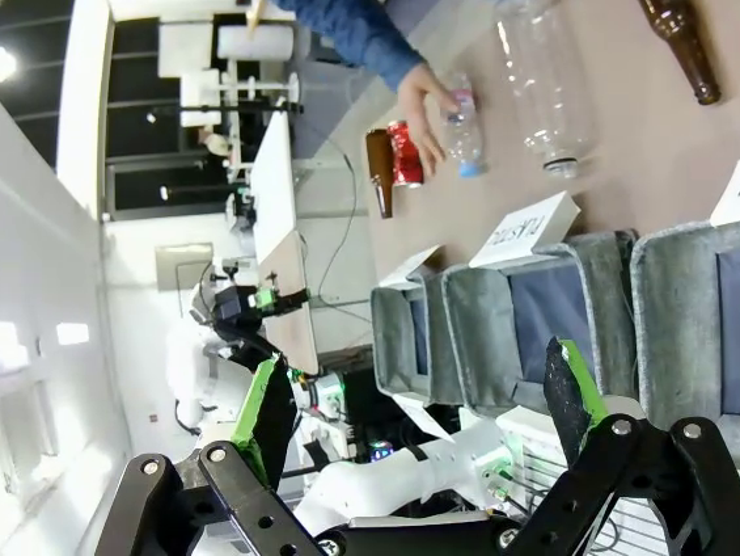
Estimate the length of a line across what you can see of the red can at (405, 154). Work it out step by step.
Real size ≈ 13.0 cm
Endpoints: (401, 121), (410, 186)
Size in pixels = √((410 − 401)² + (186 − 121)²) = 66 px
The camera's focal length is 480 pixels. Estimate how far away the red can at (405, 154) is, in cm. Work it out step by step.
Depth = focal length × real size ÷ size in pixels = 480 × 13.0 ÷ 66 = 94.5 cm
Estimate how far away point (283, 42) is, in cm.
431.7
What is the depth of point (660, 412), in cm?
37.9
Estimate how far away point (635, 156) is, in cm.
47.1
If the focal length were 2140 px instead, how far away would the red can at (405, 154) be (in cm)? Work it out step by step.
Depth = focal length × real size ÷ size in pixels = 2140 × 13.0 ÷ 66 = 421.5 cm
